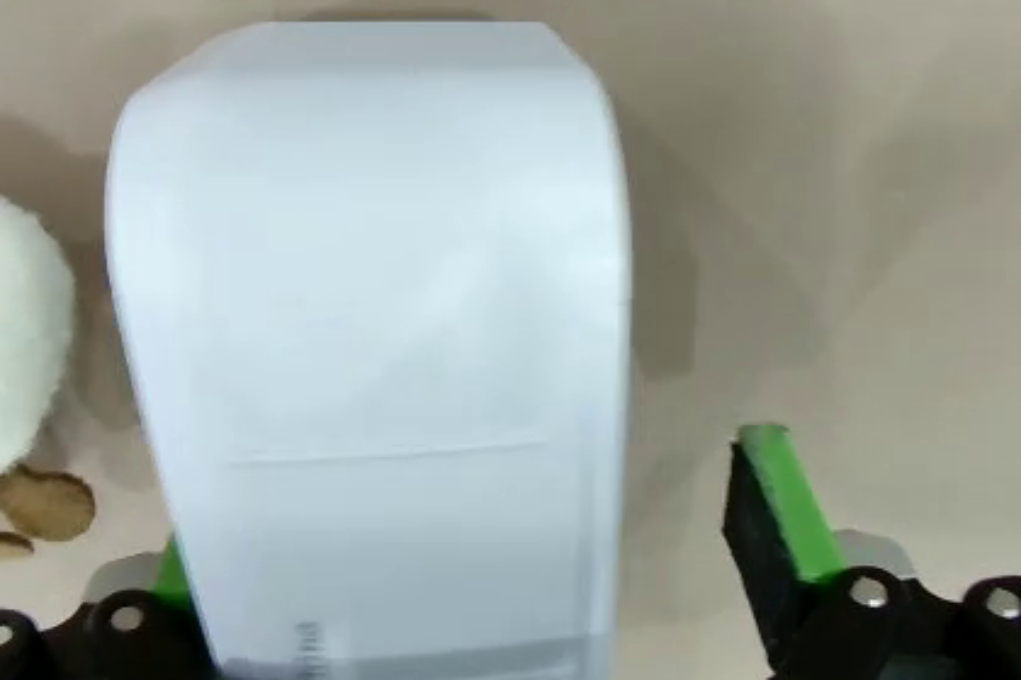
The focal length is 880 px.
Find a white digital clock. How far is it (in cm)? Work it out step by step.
Pixel: (370, 358)
Edge pixels: (142, 411), (627, 377)
Span in the image = sqrt((627 - 142)^2 + (411 - 377)^2) = 486 px
True span ≈ 4.7 cm
Distance from the camera = focal length * true span / span in the image = 880 * 4.7 / 486 = 8.5 cm
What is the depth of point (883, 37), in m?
0.14
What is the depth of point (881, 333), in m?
0.16
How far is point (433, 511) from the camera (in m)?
0.08
